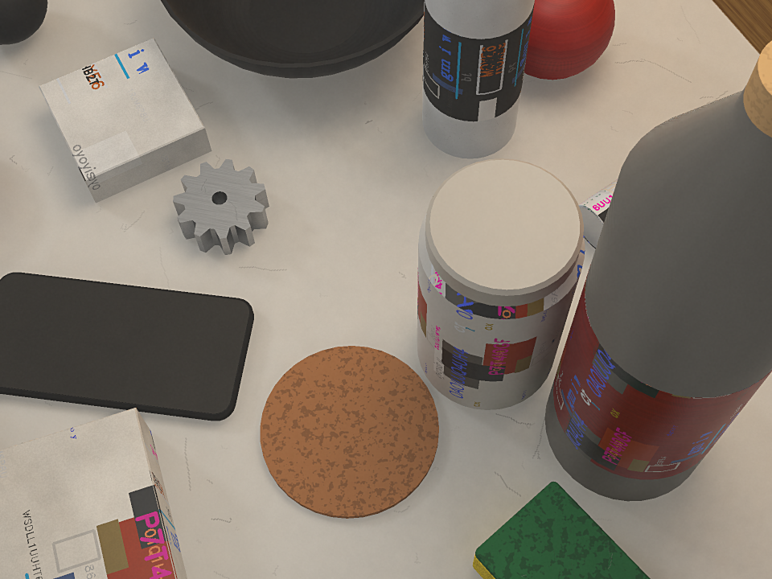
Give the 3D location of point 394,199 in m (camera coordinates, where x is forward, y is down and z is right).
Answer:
(0.669, -0.055, 0.005)

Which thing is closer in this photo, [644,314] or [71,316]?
[644,314]

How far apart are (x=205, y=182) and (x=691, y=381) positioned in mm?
336

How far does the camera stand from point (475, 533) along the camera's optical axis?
0.58m

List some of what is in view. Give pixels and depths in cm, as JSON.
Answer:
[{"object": "jar", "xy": [496, 281], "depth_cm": 48.1}, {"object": "gear", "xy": [221, 207], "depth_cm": 64.6}]

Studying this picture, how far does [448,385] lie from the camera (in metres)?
0.59

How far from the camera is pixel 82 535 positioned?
1.774 feet

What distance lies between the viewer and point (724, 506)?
22.83 inches

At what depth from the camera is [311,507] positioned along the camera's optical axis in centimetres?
58.0

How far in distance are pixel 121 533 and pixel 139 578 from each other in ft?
0.08

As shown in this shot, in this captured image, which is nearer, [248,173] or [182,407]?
[182,407]

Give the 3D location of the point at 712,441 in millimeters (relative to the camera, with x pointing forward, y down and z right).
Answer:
(516, 72, 155)

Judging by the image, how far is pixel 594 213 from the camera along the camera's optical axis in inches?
24.59

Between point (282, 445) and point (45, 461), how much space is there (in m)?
0.12

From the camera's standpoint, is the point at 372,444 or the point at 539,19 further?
the point at 539,19

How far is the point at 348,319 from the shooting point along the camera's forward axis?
63.3cm

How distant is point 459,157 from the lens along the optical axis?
0.68 m

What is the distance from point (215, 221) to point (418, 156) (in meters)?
0.14
